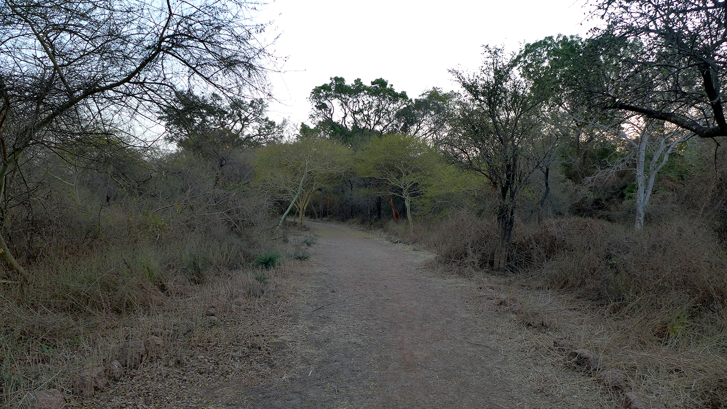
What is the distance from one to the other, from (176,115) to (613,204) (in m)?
22.5

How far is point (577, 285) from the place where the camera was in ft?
21.5

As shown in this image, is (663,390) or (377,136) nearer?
(663,390)

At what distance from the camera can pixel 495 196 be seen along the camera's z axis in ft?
29.4

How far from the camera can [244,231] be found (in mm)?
10273

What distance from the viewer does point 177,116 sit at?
4602 millimetres

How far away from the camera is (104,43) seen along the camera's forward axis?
4.14 metres

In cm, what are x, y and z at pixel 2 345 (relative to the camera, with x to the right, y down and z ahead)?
(-332, 129, 326)

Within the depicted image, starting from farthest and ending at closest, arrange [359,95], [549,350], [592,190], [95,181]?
[359,95] → [592,190] → [95,181] → [549,350]

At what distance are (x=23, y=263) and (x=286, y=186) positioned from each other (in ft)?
44.4

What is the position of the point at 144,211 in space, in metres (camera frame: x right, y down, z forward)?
(-4.67, 0.15, 7.57)

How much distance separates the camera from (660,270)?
526 centimetres

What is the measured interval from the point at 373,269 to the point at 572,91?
625 centimetres

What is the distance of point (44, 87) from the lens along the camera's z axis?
380 cm

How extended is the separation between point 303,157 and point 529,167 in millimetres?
12622

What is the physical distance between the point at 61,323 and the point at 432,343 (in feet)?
14.1

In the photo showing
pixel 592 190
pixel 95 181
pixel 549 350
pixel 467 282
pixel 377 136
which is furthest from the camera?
pixel 377 136

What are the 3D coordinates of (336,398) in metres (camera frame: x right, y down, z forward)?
(-0.24, 1.74, 3.19)

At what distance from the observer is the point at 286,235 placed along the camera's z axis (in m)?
16.5

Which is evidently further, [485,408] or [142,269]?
[142,269]

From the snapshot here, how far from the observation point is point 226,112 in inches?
192

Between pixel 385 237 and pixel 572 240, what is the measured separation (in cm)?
1268

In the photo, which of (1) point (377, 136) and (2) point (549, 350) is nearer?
(2) point (549, 350)
